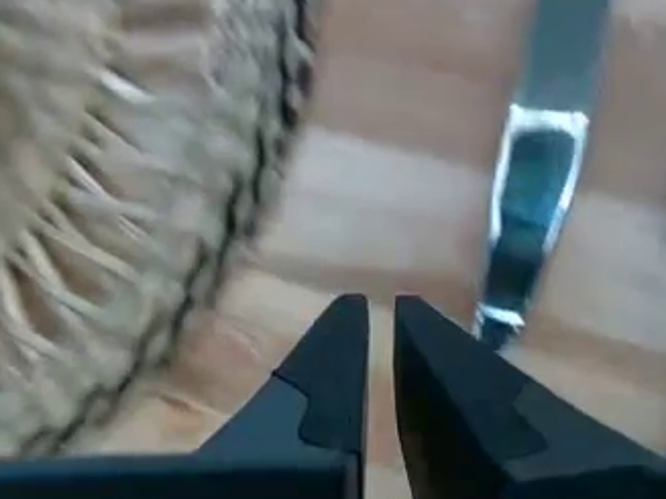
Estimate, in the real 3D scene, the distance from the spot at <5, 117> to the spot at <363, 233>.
121mm
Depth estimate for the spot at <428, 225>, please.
184mm
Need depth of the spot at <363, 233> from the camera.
189mm
